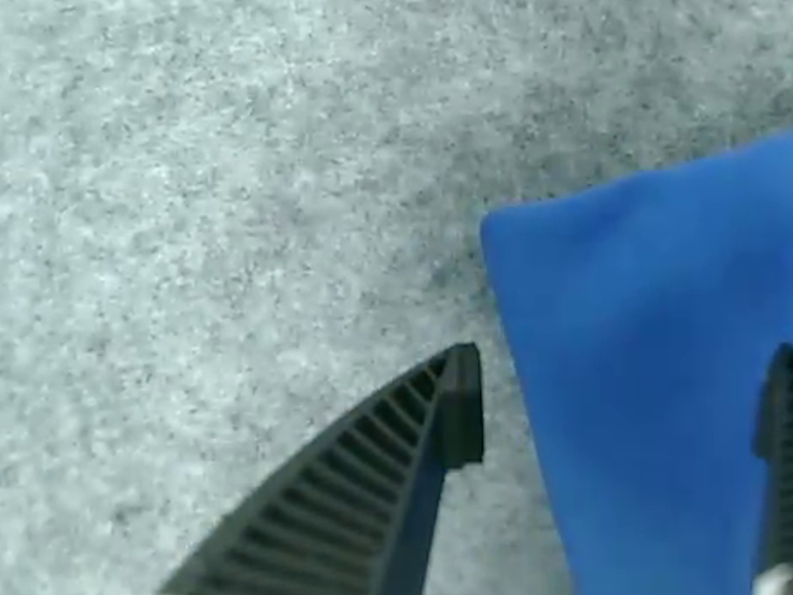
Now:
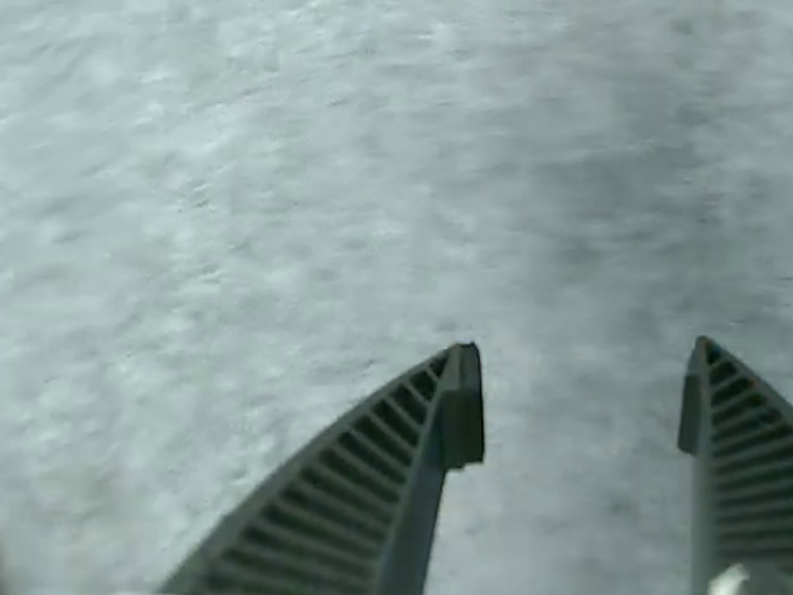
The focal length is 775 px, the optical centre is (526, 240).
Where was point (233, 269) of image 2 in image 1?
out of view
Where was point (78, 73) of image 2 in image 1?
out of view
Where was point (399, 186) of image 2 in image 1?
[8, 143]
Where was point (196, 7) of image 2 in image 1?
out of view
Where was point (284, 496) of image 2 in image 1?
on the gripper
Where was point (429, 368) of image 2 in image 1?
on the gripper
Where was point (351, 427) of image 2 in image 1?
on the gripper
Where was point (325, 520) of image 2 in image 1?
on the gripper
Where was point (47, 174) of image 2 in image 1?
out of view
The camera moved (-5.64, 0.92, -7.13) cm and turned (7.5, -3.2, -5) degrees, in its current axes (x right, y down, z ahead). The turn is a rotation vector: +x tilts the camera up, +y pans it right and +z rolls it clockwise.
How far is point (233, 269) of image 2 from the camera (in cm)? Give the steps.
Same point in image 1: out of view, so can't triangulate
Estimated depth ~ 23.5 cm
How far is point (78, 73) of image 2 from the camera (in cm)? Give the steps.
Same point in image 1: out of view, so can't triangulate
Estimated depth ~ 24.6 cm
